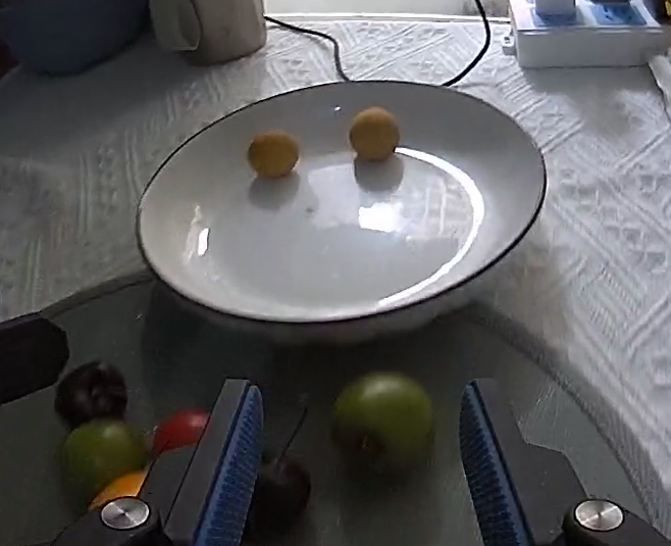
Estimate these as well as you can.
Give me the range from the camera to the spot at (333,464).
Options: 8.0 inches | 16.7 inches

8.0 inches

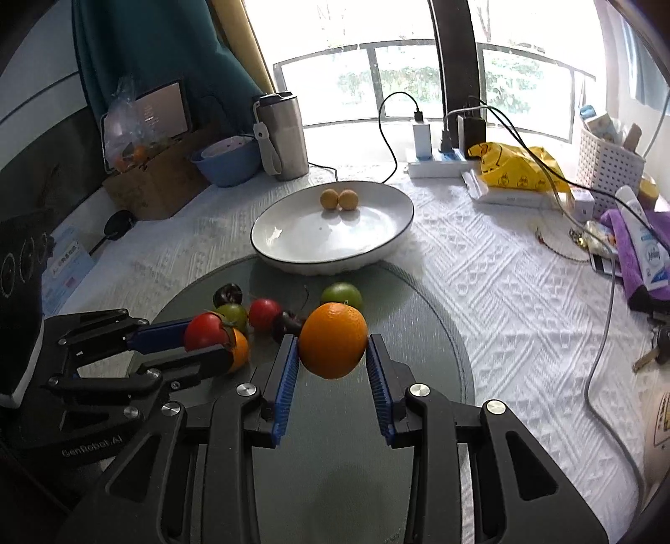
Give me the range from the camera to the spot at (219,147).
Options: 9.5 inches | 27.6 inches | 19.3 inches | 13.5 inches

19.3 inches

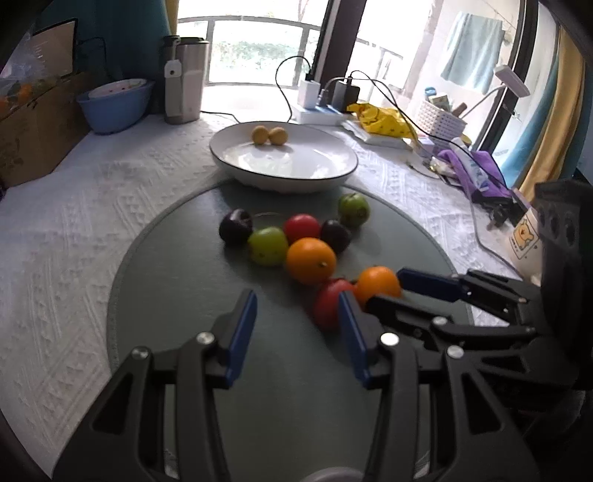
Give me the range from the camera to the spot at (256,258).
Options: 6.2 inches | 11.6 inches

6.2 inches

